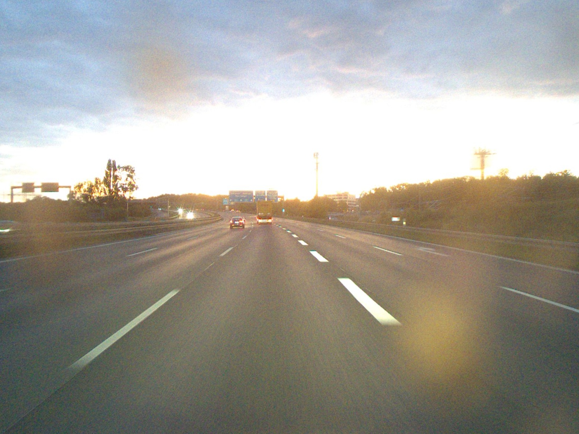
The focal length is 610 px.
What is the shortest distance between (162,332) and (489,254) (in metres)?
19.3

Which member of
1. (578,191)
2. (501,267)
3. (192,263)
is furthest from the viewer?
(578,191)

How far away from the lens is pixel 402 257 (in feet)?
76.4

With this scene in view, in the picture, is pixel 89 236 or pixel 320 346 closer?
pixel 320 346

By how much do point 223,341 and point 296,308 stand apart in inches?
115

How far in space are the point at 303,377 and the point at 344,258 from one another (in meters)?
17.1

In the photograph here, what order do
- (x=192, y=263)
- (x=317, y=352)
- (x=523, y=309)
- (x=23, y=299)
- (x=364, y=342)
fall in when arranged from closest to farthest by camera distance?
1. (x=317, y=352)
2. (x=364, y=342)
3. (x=523, y=309)
4. (x=23, y=299)
5. (x=192, y=263)

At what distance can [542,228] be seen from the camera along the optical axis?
29.3 metres

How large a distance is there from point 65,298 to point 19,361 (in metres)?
5.27

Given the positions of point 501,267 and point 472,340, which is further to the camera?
point 501,267

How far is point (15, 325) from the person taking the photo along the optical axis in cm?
873

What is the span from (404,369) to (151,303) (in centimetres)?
603

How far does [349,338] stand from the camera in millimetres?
7846

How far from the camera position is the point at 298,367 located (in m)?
6.31

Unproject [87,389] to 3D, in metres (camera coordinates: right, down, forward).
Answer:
(-1.81, 1.48, 5.43)

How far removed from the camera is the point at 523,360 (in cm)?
665

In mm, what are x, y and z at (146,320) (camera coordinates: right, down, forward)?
(-2142, 1486, 9099)

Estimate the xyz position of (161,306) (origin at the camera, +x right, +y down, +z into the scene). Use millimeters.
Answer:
(-2261, 1495, 10686)

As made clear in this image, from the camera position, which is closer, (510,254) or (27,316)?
(27,316)

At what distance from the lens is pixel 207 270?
58.8 ft

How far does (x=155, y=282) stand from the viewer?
14.5m

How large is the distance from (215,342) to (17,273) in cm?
1157

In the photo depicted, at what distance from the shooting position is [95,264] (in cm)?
1980
